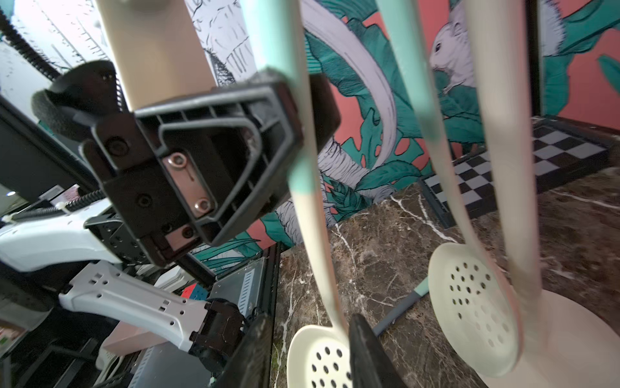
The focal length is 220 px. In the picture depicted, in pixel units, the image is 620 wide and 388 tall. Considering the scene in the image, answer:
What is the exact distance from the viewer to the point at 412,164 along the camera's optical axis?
58.8 centimetres

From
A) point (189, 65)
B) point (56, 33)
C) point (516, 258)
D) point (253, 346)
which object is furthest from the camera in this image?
point (56, 33)

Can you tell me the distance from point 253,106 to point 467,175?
1.630 ft

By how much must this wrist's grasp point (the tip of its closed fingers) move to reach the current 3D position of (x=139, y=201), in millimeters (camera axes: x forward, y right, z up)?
(6, -79, 50)

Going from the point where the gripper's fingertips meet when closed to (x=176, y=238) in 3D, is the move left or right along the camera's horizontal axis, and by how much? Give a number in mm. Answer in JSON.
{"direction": "left", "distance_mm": 69}

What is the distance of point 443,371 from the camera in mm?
280

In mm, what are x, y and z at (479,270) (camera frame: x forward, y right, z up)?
(192, 152, -58)

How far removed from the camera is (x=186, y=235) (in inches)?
4.54

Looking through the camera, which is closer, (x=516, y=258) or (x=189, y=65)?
(x=189, y=65)

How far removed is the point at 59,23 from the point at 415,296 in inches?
31.21

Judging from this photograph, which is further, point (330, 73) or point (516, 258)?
point (330, 73)

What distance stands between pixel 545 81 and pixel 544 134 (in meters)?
0.168

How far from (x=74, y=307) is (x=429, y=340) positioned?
1.694 feet

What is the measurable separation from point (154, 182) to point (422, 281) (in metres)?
0.394

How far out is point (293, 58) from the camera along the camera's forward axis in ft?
0.178

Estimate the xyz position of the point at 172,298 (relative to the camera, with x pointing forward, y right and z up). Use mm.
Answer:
(369, -230, -157)

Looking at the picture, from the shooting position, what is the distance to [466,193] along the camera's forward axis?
1.323 ft

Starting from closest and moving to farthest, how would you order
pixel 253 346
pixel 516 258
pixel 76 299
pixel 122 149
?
pixel 253 346 < pixel 122 149 < pixel 516 258 < pixel 76 299

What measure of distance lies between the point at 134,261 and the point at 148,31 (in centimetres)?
21.1

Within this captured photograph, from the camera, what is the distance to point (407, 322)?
1.123 ft

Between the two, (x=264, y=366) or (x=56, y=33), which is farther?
(x=56, y=33)

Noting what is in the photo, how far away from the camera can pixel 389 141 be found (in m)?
0.555

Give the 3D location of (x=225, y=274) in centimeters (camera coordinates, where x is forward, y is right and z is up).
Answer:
(73.7, -27.8, -23.9)

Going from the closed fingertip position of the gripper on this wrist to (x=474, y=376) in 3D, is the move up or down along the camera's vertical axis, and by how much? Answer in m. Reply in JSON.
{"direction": "down", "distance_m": 0.149}

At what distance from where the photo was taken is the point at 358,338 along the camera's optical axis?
3.05 inches

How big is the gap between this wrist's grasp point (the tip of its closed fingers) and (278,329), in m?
0.430

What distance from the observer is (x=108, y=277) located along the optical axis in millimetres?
339
